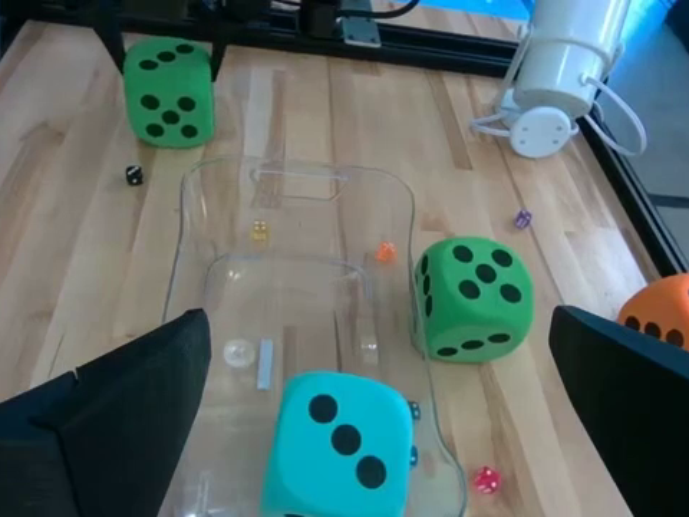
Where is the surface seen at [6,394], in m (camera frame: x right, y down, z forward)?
(-0.233, 0.093, 0.322)

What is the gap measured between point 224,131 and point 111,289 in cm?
22.0

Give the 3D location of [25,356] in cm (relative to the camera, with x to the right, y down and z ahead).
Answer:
(-23.2, 7.1, 33.9)

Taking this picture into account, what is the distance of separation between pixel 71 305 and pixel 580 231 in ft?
1.652

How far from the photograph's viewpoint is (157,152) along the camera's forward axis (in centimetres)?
47.8

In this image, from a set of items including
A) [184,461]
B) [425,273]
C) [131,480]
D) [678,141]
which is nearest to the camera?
[131,480]

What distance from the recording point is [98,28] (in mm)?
400

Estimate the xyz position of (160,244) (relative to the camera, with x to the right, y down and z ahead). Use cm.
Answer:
(-16.3, -1.2, 41.4)

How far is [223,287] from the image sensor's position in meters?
0.400

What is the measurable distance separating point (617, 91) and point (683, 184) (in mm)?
729

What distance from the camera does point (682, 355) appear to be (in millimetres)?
79

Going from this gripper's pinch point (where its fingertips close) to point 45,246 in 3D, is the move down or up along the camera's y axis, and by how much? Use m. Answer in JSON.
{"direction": "up", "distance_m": 0.029}

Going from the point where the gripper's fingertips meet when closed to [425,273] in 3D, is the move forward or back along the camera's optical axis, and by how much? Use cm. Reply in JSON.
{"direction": "forward", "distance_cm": 26.2}

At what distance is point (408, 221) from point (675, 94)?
3.020 metres

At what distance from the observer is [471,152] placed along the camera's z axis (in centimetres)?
56.7

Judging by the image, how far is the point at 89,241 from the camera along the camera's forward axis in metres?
0.403

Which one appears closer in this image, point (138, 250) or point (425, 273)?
point (425, 273)

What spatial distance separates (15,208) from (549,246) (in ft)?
1.689

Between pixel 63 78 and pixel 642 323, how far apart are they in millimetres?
643

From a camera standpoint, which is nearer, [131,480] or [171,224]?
[131,480]

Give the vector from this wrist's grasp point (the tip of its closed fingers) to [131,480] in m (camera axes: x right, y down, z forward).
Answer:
(-0.046, 0.017, -0.034)

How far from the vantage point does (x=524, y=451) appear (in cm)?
36.0

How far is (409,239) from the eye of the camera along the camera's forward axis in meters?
0.464

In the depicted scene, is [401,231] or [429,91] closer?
[401,231]

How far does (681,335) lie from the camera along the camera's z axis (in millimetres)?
371

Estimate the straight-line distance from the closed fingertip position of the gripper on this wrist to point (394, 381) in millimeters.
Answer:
281

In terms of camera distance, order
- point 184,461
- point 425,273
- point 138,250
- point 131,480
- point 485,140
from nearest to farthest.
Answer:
point 131,480
point 184,461
point 425,273
point 138,250
point 485,140
